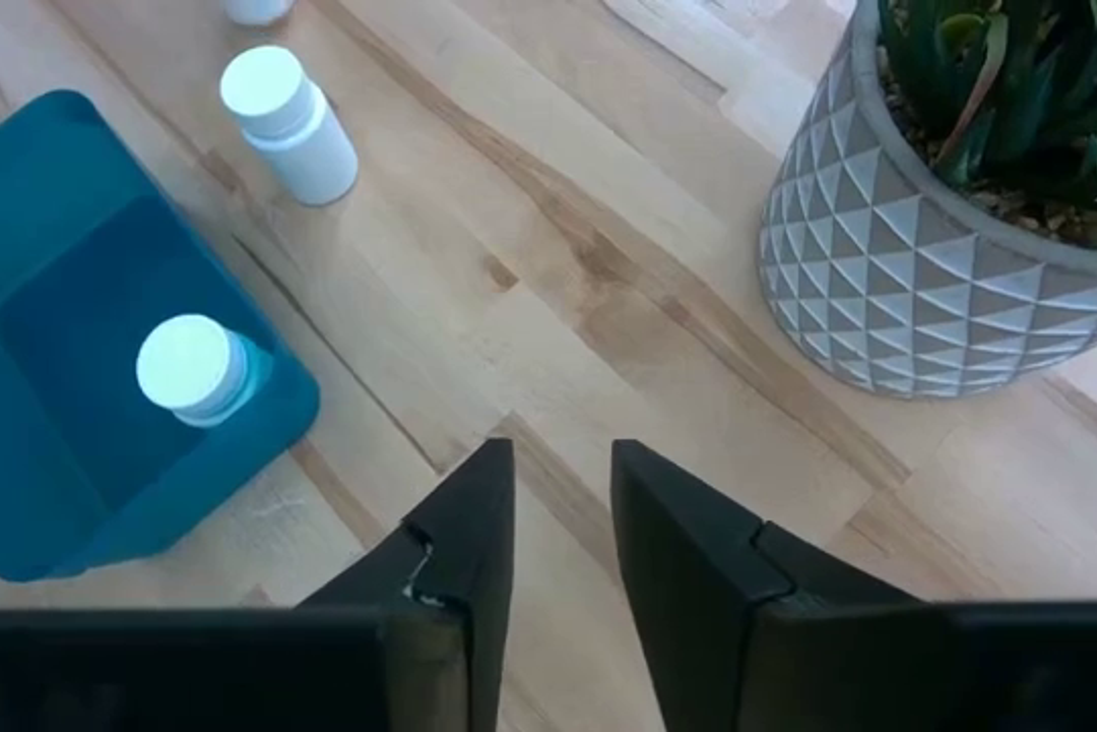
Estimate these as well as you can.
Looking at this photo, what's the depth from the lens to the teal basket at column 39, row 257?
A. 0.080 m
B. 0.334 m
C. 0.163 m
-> B
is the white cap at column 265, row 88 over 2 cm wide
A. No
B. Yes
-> B
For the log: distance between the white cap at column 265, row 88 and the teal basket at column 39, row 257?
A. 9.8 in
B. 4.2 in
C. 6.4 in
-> C
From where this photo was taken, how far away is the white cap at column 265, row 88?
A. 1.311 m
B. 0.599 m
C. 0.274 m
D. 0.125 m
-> C
